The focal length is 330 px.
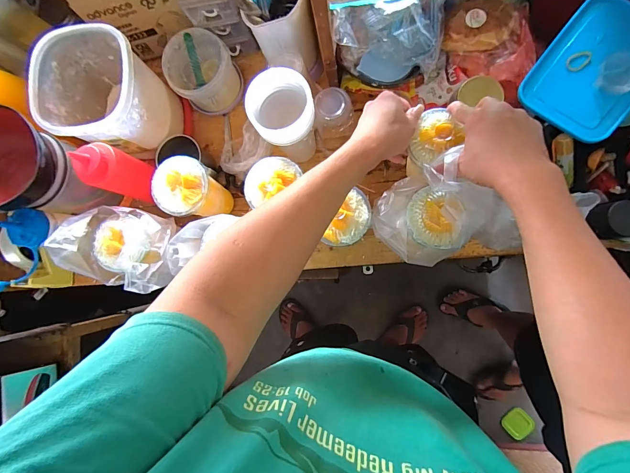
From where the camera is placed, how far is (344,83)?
0.597 metres

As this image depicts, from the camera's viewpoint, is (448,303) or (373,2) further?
(448,303)

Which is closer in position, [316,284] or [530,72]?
[530,72]

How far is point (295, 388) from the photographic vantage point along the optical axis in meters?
0.302

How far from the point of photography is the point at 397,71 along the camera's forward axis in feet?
1.731

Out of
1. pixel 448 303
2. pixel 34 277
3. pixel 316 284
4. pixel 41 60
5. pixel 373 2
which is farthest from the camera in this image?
pixel 316 284

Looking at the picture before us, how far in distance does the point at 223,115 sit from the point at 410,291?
1043 mm

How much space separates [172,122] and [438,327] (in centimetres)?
123.0

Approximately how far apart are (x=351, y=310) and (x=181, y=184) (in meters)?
1.066

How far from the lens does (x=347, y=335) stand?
0.900 m

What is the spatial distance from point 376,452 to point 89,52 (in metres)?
0.713

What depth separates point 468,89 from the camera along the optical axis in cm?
47.7

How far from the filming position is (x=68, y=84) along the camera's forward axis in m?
0.582

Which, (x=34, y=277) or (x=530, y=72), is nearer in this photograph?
(x=530, y=72)

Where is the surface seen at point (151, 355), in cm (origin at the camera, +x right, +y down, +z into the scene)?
(-11.2, 8.2, 22.9)

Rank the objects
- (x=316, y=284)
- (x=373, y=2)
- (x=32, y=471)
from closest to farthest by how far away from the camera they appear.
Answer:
(x=32, y=471), (x=373, y=2), (x=316, y=284)

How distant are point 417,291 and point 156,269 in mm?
1129

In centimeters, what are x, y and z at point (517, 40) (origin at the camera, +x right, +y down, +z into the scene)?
(32.0, -30.9, 51.8)

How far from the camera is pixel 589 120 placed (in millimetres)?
460

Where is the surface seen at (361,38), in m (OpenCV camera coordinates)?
(0.072, -0.303, 0.509)

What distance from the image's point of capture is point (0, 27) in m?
0.555

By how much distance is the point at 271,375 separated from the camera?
322 millimetres

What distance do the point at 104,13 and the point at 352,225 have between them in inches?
22.64
